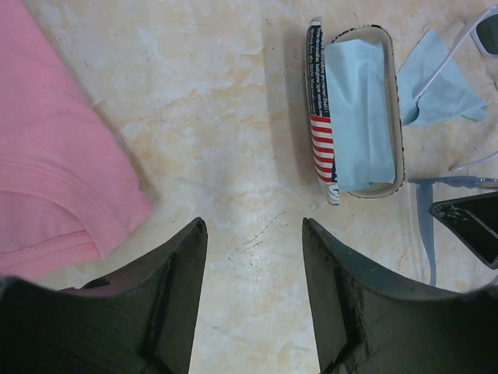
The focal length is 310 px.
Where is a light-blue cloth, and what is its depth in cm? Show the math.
Location: (450, 97)
Edge pixels: (436, 33), (444, 120)
Apparent size = √((444 - 436)² + (120 - 33)²) = 87 px
True size ≈ 10.7 cm
Distance = focal length · true size / apparent size = 310 · 10.7 / 87 = 38.1 cm
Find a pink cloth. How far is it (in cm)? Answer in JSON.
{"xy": [73, 202], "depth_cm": 20.1}
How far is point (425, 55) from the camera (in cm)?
35.4
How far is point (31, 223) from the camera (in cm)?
19.0
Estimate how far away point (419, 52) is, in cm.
35.1
